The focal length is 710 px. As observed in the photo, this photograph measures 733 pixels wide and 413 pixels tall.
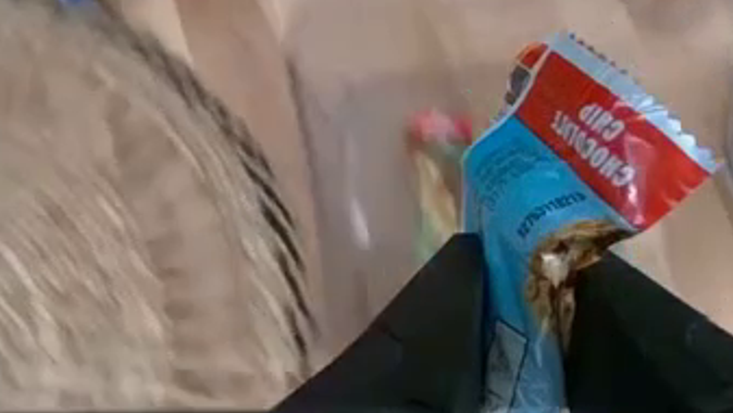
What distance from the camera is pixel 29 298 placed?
0.325 meters

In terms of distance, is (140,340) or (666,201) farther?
(140,340)

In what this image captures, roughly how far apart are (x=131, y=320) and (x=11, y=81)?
0.123m

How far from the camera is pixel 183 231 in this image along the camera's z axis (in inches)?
12.87

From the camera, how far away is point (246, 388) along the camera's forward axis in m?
0.318

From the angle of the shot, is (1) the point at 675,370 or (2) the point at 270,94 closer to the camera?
(1) the point at 675,370

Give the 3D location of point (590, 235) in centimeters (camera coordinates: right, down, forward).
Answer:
(2.9, 0.4, 8.8)

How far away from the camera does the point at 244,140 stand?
333mm

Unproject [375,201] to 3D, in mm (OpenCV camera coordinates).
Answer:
(5, -3, 331)

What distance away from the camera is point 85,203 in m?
0.329

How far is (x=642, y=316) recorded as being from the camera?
73 millimetres

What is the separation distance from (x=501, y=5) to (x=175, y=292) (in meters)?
0.204

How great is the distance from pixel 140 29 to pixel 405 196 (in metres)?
0.149

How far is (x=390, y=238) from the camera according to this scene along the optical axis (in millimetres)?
329

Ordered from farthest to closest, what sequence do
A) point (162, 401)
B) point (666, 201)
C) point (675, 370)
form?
point (162, 401) > point (666, 201) > point (675, 370)

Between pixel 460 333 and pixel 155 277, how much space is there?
27.2 centimetres

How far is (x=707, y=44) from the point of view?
340 millimetres
